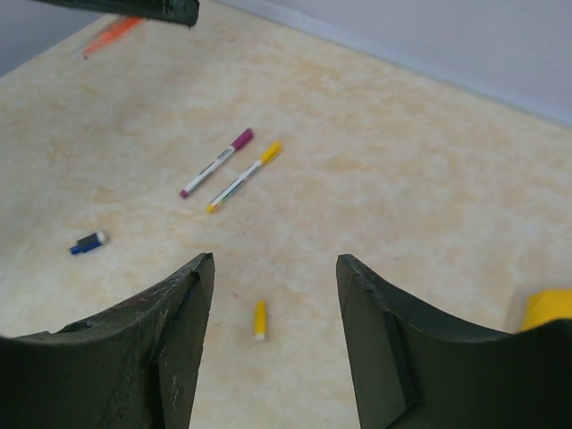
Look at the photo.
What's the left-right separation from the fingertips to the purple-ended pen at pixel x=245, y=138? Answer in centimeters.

left: 5.3 centimeters

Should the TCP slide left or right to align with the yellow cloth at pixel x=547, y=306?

right

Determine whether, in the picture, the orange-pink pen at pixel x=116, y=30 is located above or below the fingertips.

above

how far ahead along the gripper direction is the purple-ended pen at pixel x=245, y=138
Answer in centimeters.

around 32.3 centimeters

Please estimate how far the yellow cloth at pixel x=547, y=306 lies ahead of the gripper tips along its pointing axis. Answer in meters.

around 0.069 meters

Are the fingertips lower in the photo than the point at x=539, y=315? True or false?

false

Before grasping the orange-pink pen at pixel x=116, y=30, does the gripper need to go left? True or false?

true

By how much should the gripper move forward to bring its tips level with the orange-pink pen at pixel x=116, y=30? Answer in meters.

around 0.139 meters

